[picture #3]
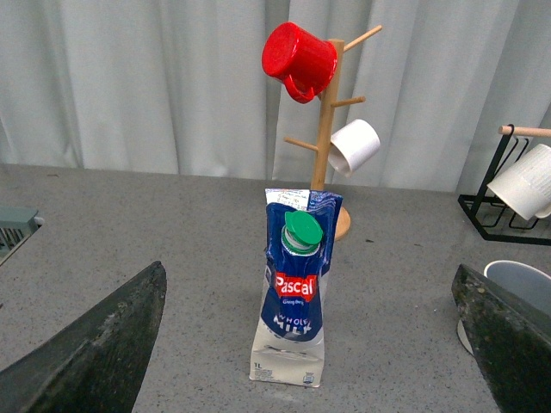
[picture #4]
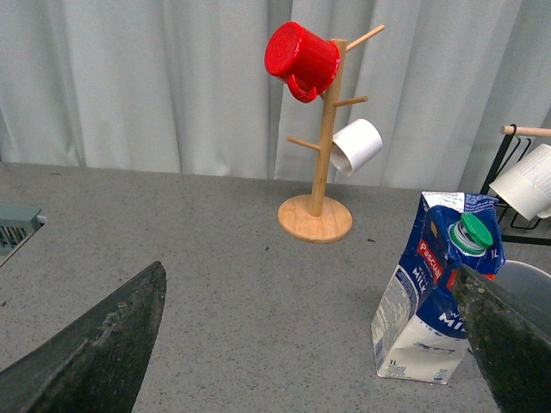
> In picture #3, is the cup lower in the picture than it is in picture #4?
yes
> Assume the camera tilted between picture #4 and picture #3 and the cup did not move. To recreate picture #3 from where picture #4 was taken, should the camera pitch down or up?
up
